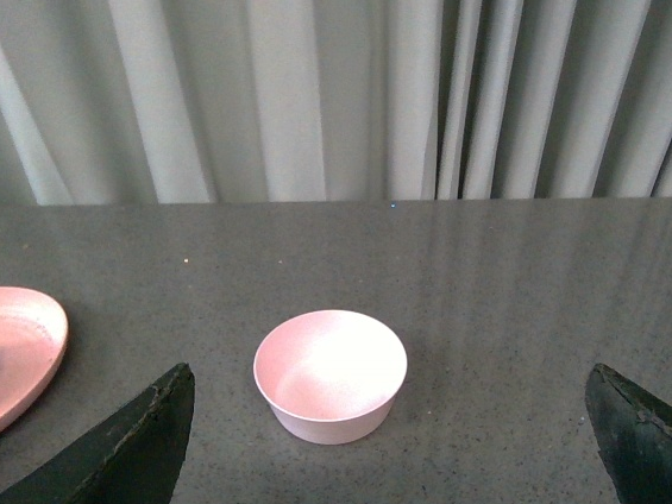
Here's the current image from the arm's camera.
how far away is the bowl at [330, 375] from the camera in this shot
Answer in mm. It's roughly 424 mm from the lens.
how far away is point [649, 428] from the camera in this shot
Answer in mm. It's roughly 78 mm from the lens.
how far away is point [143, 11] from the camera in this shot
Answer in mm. It's roughly 601 mm from the lens.
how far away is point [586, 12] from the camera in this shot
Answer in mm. It's roughly 588 mm from the lens.
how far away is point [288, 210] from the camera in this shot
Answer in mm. It's roughly 730 mm from the lens.
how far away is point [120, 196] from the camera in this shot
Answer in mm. It's roughly 778 mm from the lens.
